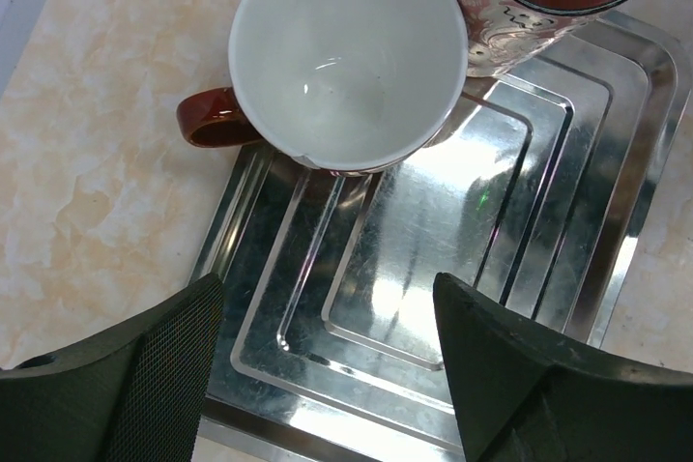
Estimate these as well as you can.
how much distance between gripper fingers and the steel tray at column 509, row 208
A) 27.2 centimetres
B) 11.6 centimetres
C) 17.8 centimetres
C)
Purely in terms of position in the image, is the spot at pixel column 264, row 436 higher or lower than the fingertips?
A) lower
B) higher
A)
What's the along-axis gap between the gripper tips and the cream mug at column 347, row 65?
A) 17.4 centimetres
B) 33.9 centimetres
A)
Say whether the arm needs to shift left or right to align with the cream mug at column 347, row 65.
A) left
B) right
B)
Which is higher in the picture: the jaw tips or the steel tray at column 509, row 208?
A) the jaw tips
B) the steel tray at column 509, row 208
B)
